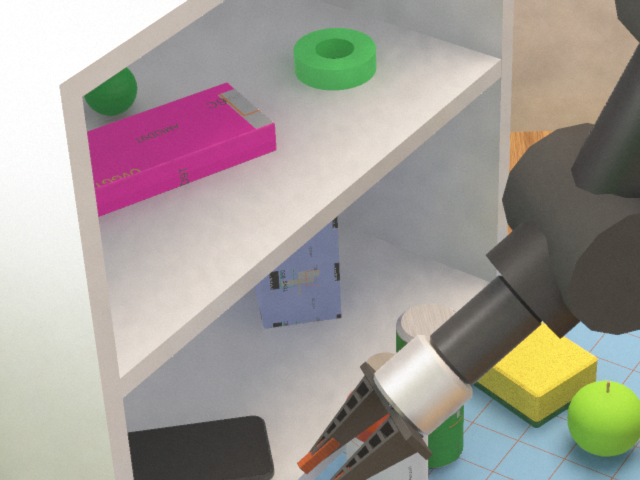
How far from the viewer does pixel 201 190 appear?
4.492ft

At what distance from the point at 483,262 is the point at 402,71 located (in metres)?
0.226

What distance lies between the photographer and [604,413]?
1450 millimetres

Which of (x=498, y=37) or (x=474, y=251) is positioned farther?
(x=474, y=251)

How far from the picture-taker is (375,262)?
1.675m

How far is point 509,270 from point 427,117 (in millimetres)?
265

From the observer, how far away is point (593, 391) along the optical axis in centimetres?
146.5

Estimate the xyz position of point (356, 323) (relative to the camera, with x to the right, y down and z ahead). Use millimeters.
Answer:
(32, 73, 1606)

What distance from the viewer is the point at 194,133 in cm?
138.5

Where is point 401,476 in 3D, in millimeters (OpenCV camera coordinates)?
(62, 181, 1409)

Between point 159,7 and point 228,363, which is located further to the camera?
point 228,363

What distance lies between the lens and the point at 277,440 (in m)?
1.489

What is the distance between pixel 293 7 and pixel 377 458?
1.661ft

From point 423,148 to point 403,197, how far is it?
0.064 meters

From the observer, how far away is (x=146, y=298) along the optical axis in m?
1.267

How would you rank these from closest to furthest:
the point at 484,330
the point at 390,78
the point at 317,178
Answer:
the point at 484,330
the point at 317,178
the point at 390,78

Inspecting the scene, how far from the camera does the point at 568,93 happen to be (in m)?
1.931
